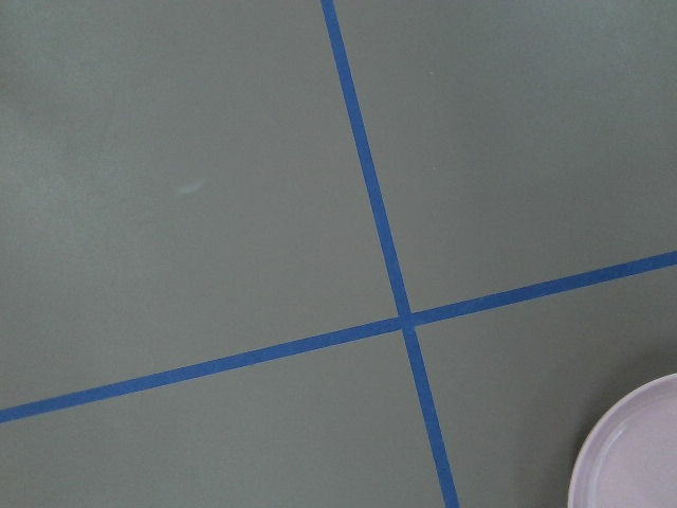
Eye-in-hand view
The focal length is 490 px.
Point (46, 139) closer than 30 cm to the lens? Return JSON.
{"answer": false}

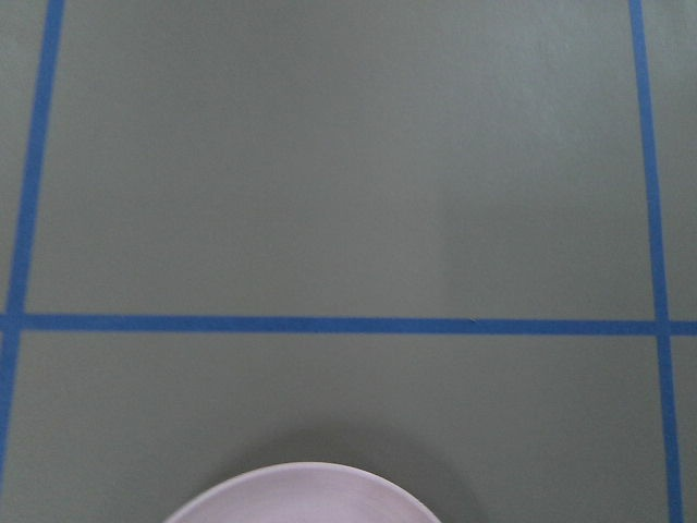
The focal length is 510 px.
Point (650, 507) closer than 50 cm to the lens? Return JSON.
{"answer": true}

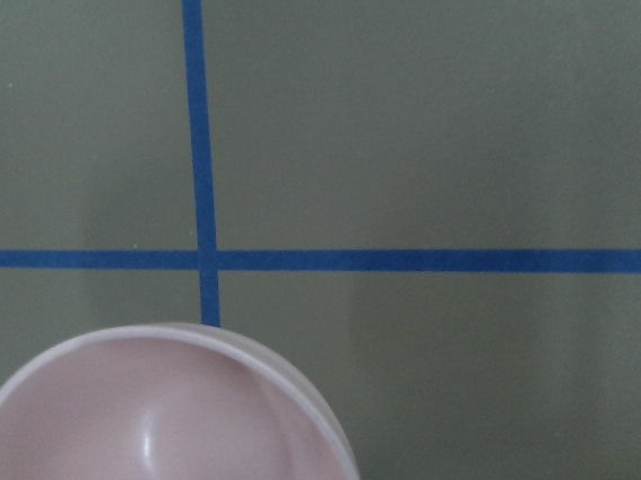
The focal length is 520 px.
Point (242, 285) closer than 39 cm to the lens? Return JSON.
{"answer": true}

